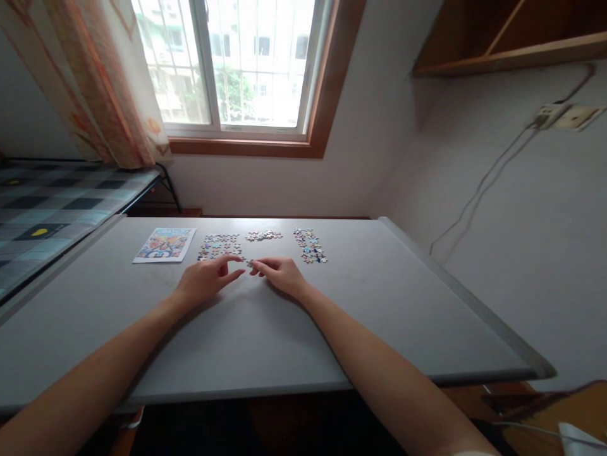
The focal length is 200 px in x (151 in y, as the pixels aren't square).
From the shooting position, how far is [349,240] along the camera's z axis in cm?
56.5

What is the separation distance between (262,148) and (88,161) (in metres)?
0.944

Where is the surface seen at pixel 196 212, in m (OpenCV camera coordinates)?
(-0.762, -0.144, 1.332)

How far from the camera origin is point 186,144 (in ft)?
3.343

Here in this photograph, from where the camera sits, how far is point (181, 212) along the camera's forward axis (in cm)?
129.9

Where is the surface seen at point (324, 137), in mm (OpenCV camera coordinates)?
(106, -658, 1127)

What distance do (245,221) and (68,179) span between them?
98.3 cm

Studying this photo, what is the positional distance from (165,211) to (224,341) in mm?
1252

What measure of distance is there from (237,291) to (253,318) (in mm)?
69

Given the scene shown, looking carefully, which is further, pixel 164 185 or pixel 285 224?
pixel 164 185

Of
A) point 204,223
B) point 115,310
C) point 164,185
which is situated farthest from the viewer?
point 164,185

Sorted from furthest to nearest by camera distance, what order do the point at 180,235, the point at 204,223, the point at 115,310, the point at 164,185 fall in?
the point at 164,185
the point at 204,223
the point at 180,235
the point at 115,310

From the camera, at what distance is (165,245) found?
1.466 feet

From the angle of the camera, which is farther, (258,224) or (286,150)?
(286,150)

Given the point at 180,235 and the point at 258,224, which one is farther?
the point at 258,224

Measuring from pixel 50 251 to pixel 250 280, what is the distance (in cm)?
59.6

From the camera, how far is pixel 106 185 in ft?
2.649

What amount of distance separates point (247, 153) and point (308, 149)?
354mm

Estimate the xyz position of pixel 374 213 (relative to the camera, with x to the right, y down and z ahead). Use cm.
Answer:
(46.6, -12.9, 143.0)

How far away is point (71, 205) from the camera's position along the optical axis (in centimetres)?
66.1

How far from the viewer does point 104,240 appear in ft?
1.393

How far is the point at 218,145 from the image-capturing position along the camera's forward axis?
1076 millimetres

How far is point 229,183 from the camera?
1237 millimetres
